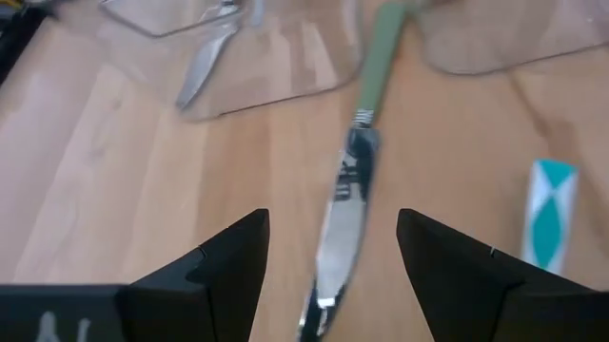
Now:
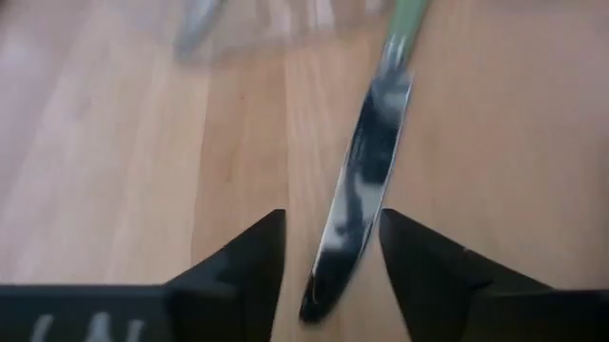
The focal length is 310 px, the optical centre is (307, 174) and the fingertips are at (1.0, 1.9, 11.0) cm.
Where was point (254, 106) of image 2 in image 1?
[244, 157]
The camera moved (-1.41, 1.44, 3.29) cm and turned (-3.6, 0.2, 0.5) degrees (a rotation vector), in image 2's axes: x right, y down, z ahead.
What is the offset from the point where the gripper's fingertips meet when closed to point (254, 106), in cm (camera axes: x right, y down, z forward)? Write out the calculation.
Match in image 1: (244, 157)
Lens distortion: small
Without the rotation = (244, 157) rotated by (3.6, -0.2, -0.5) degrees = (242, 138)
Parallax in y = 138 - 106 = 32 px
Pixels from centre = 138 - 174 = -36 px
Depth = (focal length × move down - pixels from centre × move ahead) / parallax = (310 × 1.44 - (-36) × 3.29) / 32 = (446.4 - (-118.44)) / 32 = 564.84 / 32 = 17.7 cm
Right of the camera = (x - centre x) × depth / focal length = (254 - 307) × 17.7 / 310 = -3.0 cm
Down from the camera = (y - centre y) × depth / focal length = (106 - 174) × 17.7 / 310 = -3.9 cm
From the fingertips = (right, down, depth) - fingertips = (-3.0, -3.9, 17.7) - (1.0, 1.9, 11.0) = (-4.0, -5.8, 6.7) cm
If I closed now, would that point be between the fingertips? no
